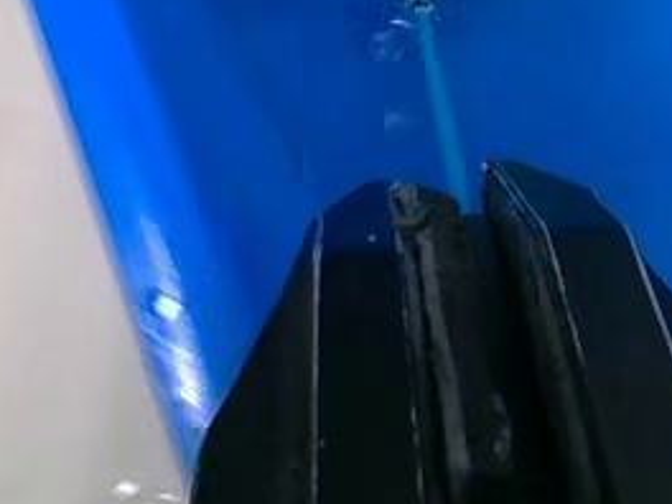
depth at pixel [133, 82] - 11.3 cm
viewer distance to pixel [95, 21] - 11.7 cm
measured depth of pixel [164, 372] - 9.8 cm
pixel [395, 283] distance to camera - 6.9 cm
pixel [467, 6] observed depth - 16.1 cm
pixel [612, 281] ↔ pixel [95, 21] distance - 7.4 cm
